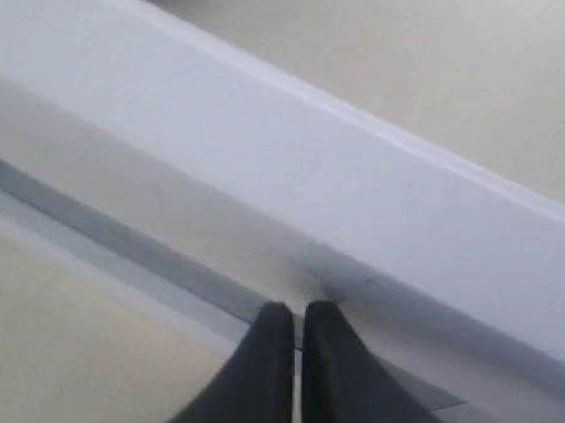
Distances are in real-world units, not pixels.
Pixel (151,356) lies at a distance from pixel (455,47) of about 28.9 cm.
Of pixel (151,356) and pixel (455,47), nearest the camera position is pixel (151,356).
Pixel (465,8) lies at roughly 44.0 cm from the camera.
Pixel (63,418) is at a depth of 33.0 cm.
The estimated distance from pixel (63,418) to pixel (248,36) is 26.9 cm.
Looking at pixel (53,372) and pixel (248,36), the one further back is pixel (248,36).
